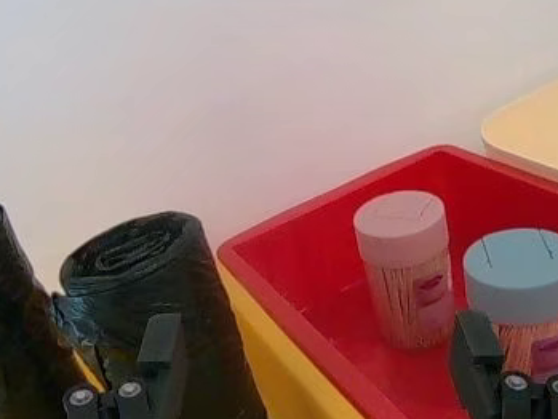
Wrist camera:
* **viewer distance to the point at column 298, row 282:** 414 millimeters.
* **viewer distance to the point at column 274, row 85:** 427 millimeters.
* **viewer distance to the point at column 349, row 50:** 450 millimeters.
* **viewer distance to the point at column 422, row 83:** 489 millimeters.
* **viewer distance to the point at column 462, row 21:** 495 millimeters.
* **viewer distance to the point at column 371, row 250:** 334 millimeters.
